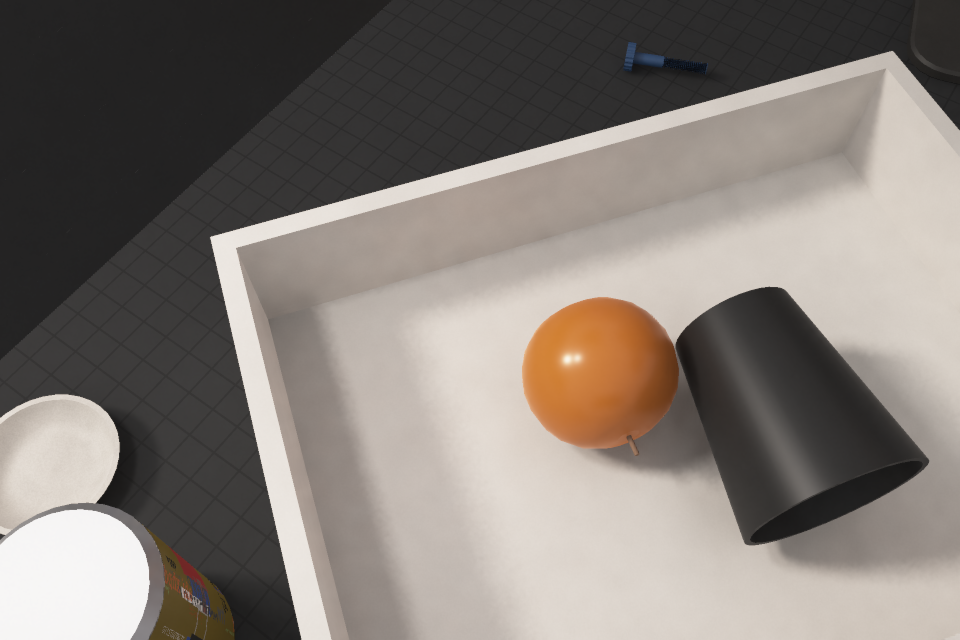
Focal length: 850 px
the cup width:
0.073 metres
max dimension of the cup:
0.124 metres
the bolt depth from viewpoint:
0.582 metres
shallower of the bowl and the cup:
the cup
